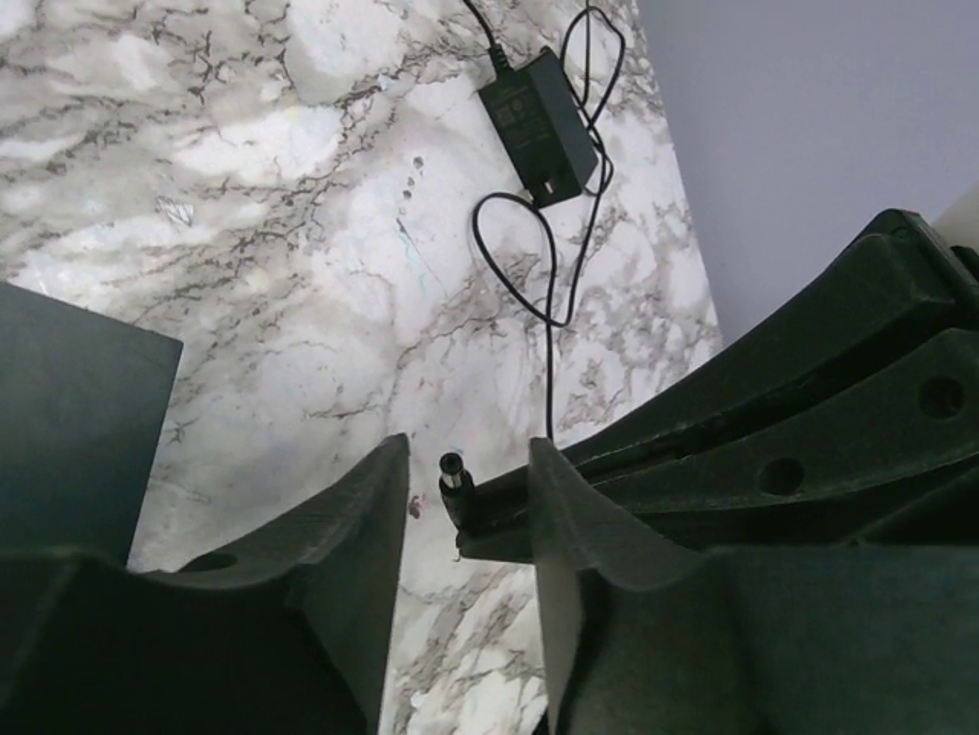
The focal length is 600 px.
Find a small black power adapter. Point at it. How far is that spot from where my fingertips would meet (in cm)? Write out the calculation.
Where the fingertips would meet: at (467, 451), depth ≈ 14.9 cm
Small black power adapter: at (531, 107), depth ≈ 31.6 cm
Forward = object depth - fingertip depth = 31.6 - 14.9 = 16.7 cm
Right of the fingertips ≈ 2.6 cm
Down from the fingertips ≈ -16.0 cm
Straight-line distance = sqrt(forward^2 + right^2 + down^2) = sqrt(16.7^2 + 2.6^2 + (-16.0)^2) = 23.3 cm
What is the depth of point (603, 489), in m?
0.15
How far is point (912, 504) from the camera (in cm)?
12.1
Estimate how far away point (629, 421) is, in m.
0.15
